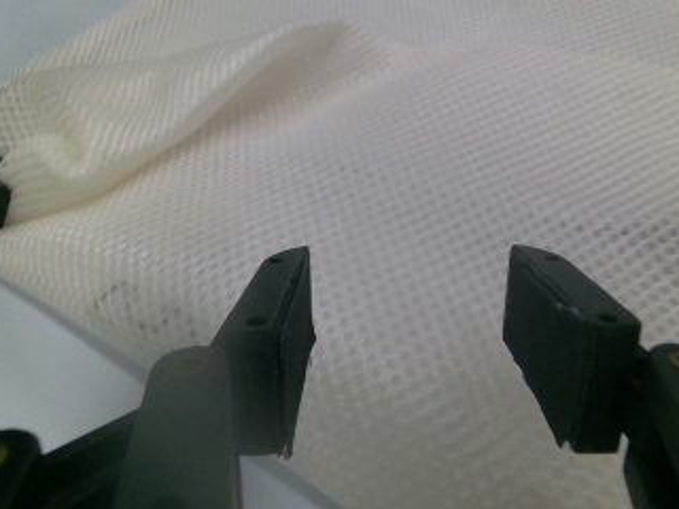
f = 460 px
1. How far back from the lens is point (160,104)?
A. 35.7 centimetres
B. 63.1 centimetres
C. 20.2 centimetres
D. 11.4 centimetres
C
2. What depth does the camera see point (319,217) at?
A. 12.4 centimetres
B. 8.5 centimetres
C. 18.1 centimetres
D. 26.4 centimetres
C
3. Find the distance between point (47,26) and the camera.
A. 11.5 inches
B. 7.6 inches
A
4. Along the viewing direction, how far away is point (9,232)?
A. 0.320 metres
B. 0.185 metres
B
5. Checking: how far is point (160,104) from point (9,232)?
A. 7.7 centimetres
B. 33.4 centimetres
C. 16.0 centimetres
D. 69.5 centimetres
A
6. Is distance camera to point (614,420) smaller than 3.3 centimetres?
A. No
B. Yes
A
